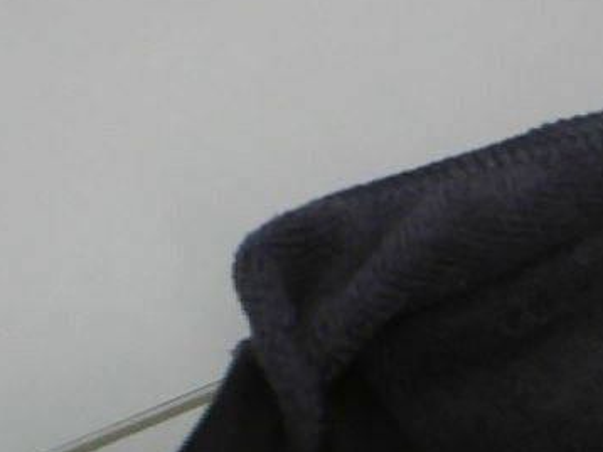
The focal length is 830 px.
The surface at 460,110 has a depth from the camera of 30.2 centimetres.
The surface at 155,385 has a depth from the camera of 24.8 centimetres.
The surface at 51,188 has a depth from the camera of 30.7 centimetres.
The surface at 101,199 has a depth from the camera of 30.0 centimetres.
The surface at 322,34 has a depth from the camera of 34.1 centimetres.
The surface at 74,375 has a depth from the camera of 25.4 centimetres.
